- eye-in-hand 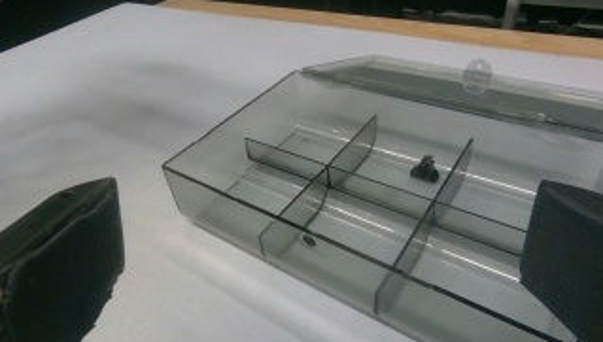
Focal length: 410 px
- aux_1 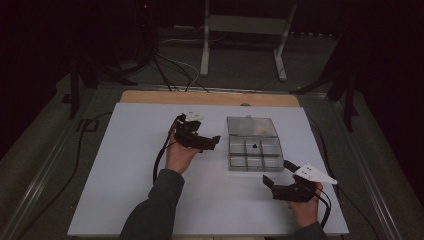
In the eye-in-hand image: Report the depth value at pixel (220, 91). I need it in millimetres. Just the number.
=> 364
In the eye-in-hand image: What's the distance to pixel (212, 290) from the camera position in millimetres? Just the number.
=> 198
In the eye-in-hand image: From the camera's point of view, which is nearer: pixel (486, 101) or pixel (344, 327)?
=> pixel (344, 327)
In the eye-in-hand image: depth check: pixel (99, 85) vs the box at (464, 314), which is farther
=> pixel (99, 85)
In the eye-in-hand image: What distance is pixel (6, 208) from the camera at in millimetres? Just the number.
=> 259
